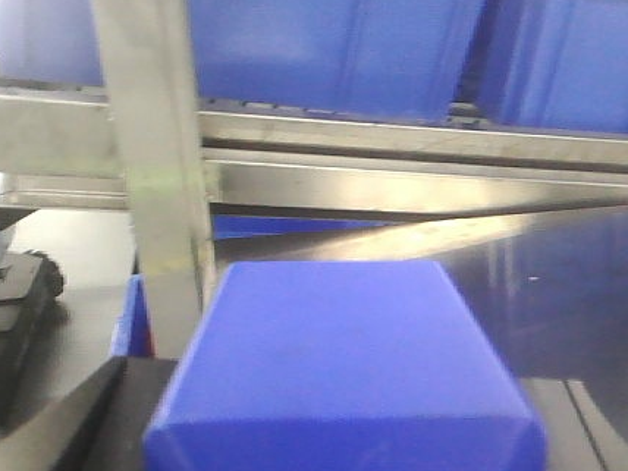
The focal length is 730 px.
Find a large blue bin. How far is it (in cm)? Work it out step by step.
Position in the image: (344, 443)
Edge pixels: (145, 454), (543, 454)
Size in pixels = 543 - 145 = 398 px
Actual size ≈ 4.0 cm
Depth = focal length × actual size / size in pixels = 730 × 4.0 / 398 = 7.3 cm
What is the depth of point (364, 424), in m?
0.072
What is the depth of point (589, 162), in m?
0.698
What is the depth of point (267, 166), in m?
0.603
